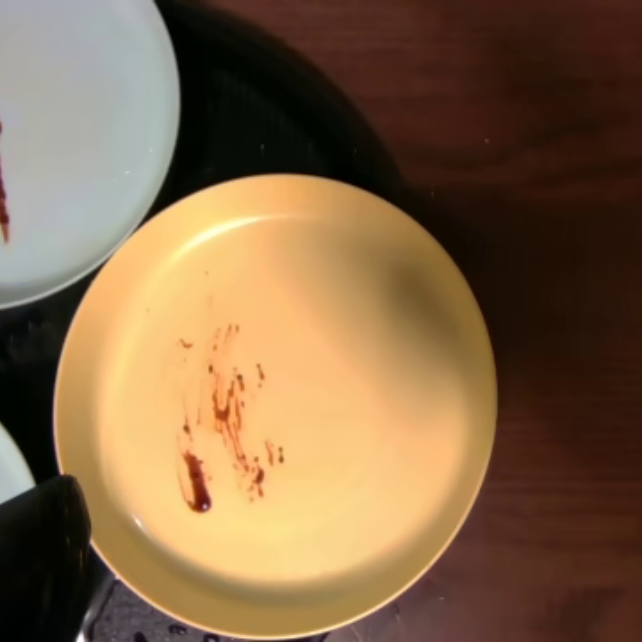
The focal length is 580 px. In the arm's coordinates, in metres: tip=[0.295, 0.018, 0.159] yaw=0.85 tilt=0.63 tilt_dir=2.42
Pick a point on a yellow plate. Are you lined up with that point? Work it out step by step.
Yellow plate: pixel (334, 323)
Spot straight below the gripper: (367, 474)
Gap right in the image ~ -0.016 m
Gap up in the image ~ 0.065 m
Image right, in the arm's axes = (cos(yaw), sin(yaw)) = (cos(0.85), sin(0.85)) = (0.660, 0.751)
Image up, in the arm's axes = (-sin(yaw), cos(yaw)) = (-0.751, 0.660)
Move = gap right * image right + gap up * image up = -0.016 * (0.660, 0.751) + 0.065 * (-0.751, 0.660) = (-0.059, 0.031) m
Goal = tip + move = (0.295, 0.018) + (-0.059, 0.031) = (0.236, 0.049) m
Distance to move = sqrt((-0.059)**2 + 0.031**2) = 0.067 m
Lined up (within 0.02 m)? 0.067 >= 0.02, so no
